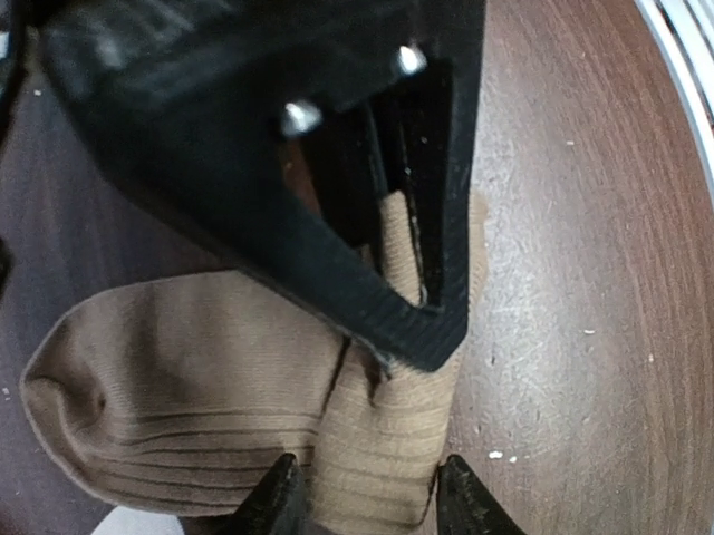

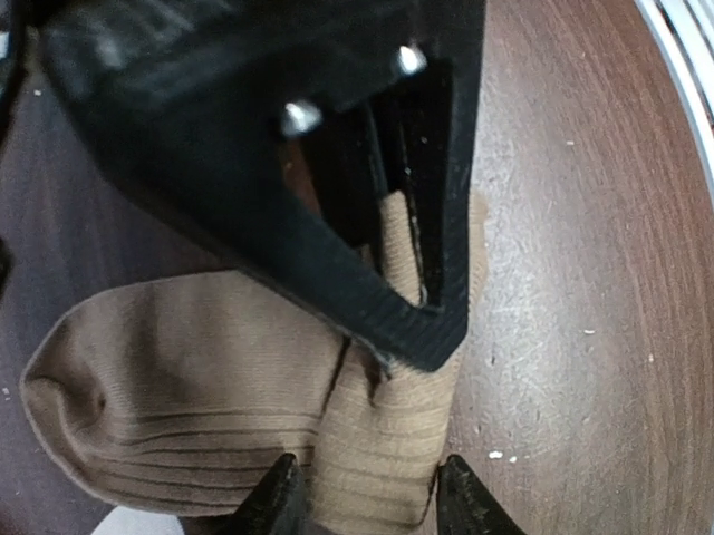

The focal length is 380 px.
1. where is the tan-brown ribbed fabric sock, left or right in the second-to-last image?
left
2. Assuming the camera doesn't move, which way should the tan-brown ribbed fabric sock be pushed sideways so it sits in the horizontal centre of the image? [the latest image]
right
